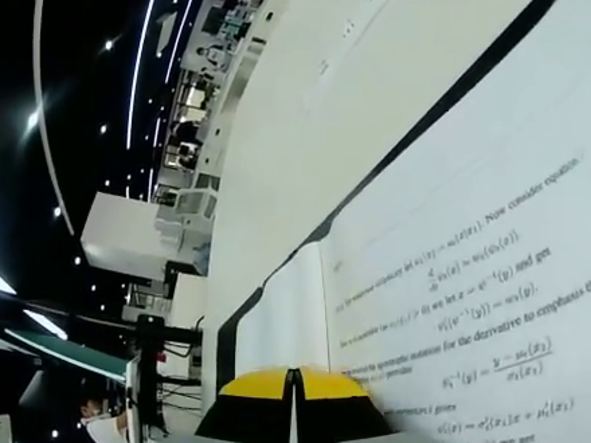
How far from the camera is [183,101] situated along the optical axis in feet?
15.968

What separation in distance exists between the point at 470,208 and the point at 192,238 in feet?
13.030

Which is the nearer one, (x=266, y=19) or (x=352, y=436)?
(x=352, y=436)

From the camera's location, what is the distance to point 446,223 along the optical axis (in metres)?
0.075

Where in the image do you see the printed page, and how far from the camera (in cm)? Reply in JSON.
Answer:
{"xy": [520, 306], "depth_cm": 4.8}

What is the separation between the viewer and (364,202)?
0.117 meters

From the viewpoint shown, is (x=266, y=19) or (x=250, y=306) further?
(x=266, y=19)

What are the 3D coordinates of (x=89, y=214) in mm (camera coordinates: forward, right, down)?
(3848, -3441, -204)

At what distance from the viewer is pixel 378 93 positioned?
14.2 centimetres

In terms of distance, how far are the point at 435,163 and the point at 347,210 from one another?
51mm

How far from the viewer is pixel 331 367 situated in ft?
0.352

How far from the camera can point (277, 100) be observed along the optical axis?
35.7cm

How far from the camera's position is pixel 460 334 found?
60 mm

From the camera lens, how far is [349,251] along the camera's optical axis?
0.386 ft

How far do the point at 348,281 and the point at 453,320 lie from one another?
5.3cm

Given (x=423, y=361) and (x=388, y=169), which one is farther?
(x=388, y=169)

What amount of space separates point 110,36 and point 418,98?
4.841 m

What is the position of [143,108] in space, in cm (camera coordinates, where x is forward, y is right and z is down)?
(470.5, -296.1, -230.8)
